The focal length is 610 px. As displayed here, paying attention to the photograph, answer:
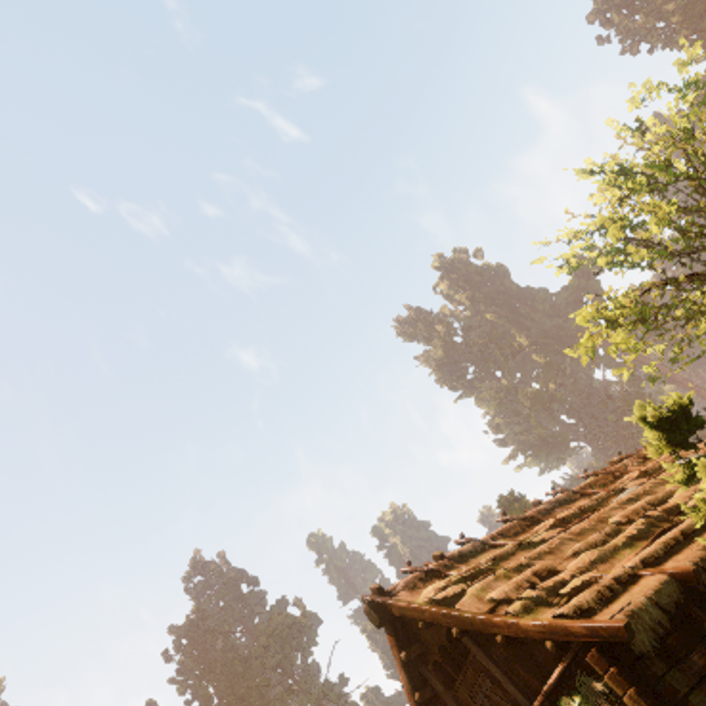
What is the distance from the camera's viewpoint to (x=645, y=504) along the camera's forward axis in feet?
48.2

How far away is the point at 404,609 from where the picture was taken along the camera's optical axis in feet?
42.7

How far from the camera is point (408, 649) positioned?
13583mm

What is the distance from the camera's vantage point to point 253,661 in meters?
67.3

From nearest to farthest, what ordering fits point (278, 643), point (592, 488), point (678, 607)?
point (678, 607), point (592, 488), point (278, 643)

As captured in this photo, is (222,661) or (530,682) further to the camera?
(222,661)

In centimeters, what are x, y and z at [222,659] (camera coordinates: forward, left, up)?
(6733, 1529, -3609)

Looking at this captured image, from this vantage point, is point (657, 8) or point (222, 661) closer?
point (222, 661)

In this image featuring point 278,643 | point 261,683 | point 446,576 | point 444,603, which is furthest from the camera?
point 278,643

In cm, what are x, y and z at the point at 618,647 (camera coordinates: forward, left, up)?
(918, -410, -460)

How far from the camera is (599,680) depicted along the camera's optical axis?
9.53 metres

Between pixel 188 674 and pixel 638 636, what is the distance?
2744 inches

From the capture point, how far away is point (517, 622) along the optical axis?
411 inches

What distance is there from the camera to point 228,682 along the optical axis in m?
61.0

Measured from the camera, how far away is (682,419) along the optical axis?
10865mm

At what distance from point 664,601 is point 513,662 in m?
3.27

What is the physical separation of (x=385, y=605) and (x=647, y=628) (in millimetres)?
5917

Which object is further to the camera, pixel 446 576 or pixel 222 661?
pixel 222 661

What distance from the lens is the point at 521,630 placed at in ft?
34.1

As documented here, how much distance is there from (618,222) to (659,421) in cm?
1255

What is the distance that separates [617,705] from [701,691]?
123cm

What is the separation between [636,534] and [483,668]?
4.33 m

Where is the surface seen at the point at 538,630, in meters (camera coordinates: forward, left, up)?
(10.09, -3.15, -4.77)
